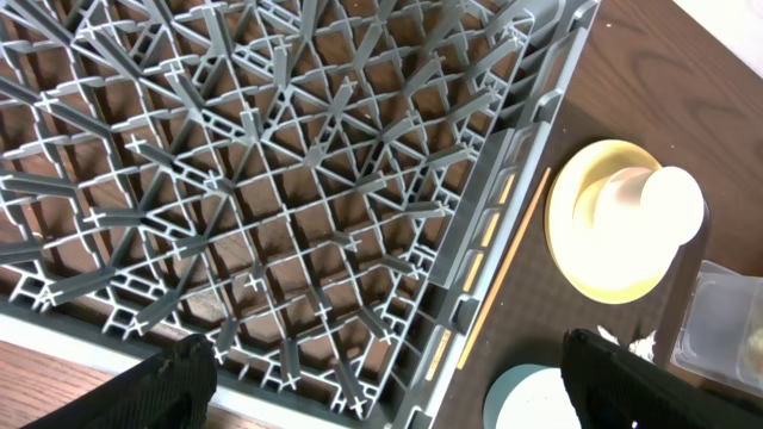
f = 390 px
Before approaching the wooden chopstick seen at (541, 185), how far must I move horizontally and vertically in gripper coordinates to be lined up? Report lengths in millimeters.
Right by 175 mm, down by 87 mm

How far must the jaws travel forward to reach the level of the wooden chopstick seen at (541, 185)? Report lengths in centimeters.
Approximately 33.0 cm

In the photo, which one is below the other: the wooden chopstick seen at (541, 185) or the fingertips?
The fingertips

